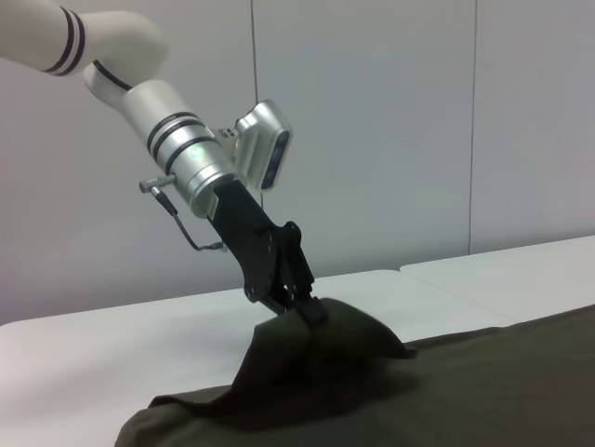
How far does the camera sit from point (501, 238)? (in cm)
104.4 cm
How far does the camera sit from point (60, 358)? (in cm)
60.9 cm
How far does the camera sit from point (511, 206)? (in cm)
103.8 cm
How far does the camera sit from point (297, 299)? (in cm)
49.2 cm
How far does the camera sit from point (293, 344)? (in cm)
48.8 cm
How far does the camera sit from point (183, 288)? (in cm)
87.3 cm
